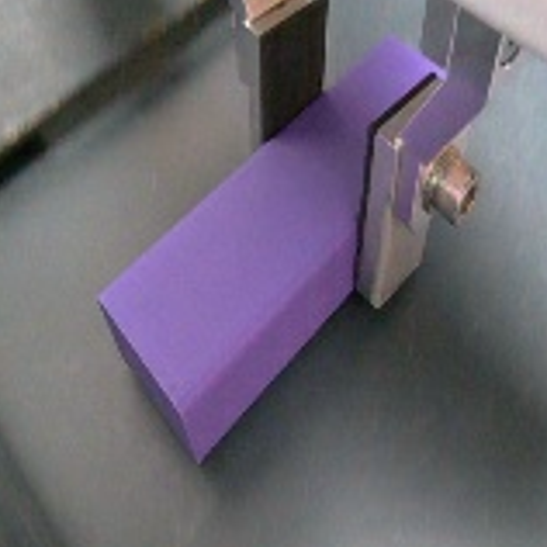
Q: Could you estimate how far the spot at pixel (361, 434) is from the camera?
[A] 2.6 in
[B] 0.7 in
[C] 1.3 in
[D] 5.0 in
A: [D]
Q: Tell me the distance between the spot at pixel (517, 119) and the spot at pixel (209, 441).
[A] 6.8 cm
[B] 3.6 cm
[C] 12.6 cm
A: [C]
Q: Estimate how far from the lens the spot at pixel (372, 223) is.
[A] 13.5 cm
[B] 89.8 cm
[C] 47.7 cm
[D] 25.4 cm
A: [A]
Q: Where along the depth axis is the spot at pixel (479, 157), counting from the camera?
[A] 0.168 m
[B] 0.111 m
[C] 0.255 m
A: [A]
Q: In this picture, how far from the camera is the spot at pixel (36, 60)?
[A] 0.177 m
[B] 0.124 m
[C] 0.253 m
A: [A]
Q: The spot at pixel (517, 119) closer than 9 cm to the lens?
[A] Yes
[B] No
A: [B]
